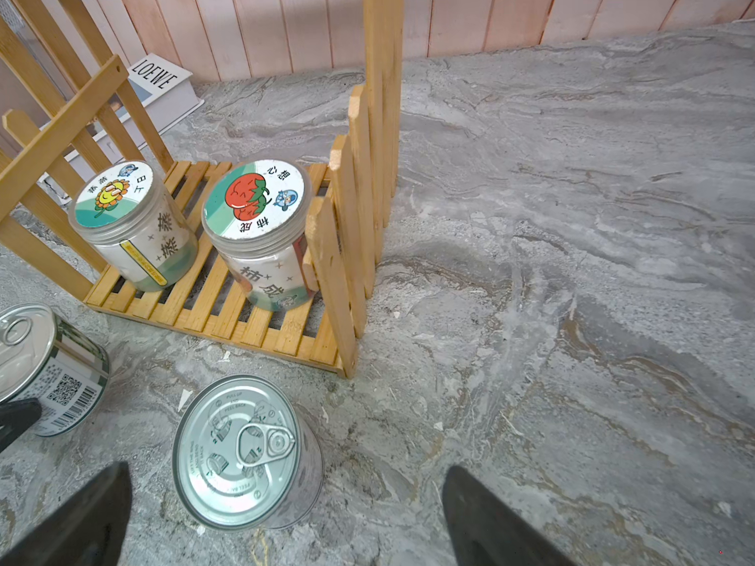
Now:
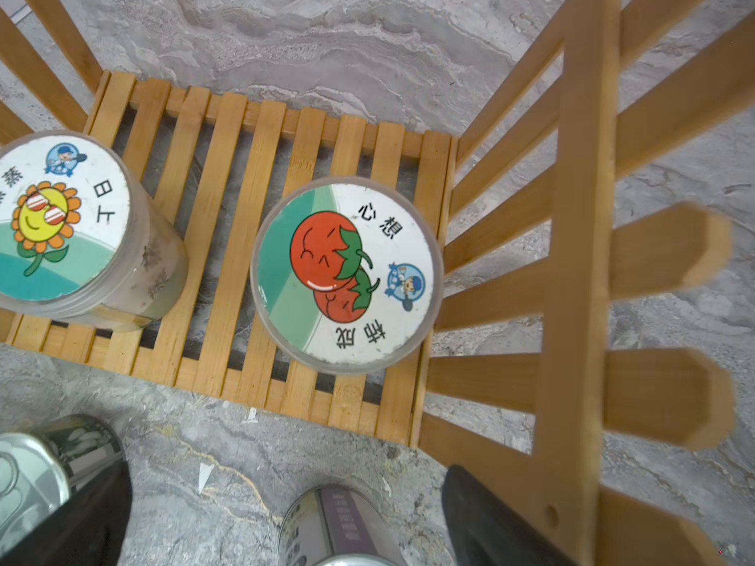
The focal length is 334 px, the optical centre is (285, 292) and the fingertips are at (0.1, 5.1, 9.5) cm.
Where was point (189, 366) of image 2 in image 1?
[185, 313]
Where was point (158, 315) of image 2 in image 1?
[171, 280]
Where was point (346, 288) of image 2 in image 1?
[252, 205]
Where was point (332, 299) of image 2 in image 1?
[243, 211]
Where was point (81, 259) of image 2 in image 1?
[121, 207]
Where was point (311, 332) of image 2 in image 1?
[227, 227]
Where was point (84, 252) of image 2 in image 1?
[124, 205]
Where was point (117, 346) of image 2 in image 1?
[144, 300]
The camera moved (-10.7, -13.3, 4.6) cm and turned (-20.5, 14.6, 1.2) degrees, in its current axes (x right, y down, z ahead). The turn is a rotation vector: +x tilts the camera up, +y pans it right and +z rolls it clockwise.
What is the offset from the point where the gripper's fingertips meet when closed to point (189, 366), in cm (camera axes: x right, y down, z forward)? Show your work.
Same point in image 1: (185, 313)
Lens distortion: small
Without the rotation = (185, 313) rotated by (20.5, -14.6, -1.2) degrees = (73, 188)
Parallax in y = 188 - 366 = -178 px
Pixels from centre = 188 - 292 = -104 px
Depth = (focal length * move down - pixels from centre * move ahead) / parallax = (334 * (-13.3) - (-104) * 4.6) / (-178) = (-4442.2 - (-478.4)) / (-178) = -3963.8 / (-178) = 22.3 cm
Right of the camera: about -6.3 cm
Down from the camera: about 4.6 cm
From the fingertips = (right, down, depth) - fingertips = (-6.3, 4.6, 22.3) - (0.1, 5.1, 9.5) = (-6.4, -0.5, 12.8) cm
Is that point where the fingertips would close? no
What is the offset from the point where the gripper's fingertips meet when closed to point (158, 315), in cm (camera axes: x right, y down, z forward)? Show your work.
Same point in image 1: (171, 280)
Lens distortion: small
Without the rotation = (171, 280) rotated by (20.5, -14.6, -1.2) degrees = (46, 145)
Parallax in y = 145 - 315 = -170 px
Pixels from centre = 145 - 292 = -147 px
Depth = (focal length * move down - pixels from centre * move ahead) / parallax = (334 * (-13.3) - (-147) * 4.6) / (-170) = (-4442.2 - (-676.2)) / (-170) = -3766 / (-170) = 22.2 cm
Right of the camera = (x - centre x) * depth / focal length = (158 - 285) * 22.2 / 334 = -8.4 cm
Down from the camera = (y - centre y) * depth / focal length = (315 - 292) * 22.2 / 334 = 1.5 cm
From the fingertips = (right, down, depth) - fingertips = (-8.4, 1.5, 22.2) - (0.1, 5.1, 9.5) = (-8.5, -3.6, 12.7) cm
Is that point where the fingertips would close? no
